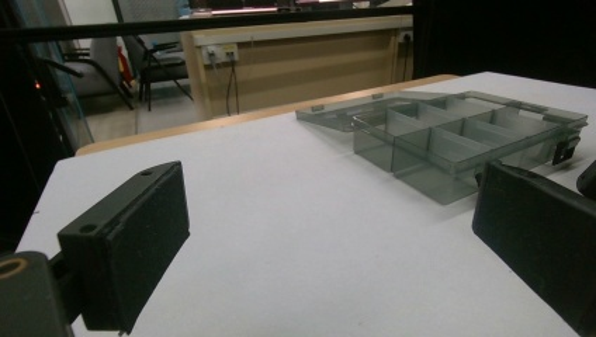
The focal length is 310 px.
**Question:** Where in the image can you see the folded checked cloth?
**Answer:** no folded checked cloth in view

**Question:** Point to the compartment box.
**Answer:** <449, 132>

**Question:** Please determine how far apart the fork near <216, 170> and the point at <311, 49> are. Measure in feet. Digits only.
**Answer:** no fork in view

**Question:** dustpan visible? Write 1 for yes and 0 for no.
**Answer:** 0

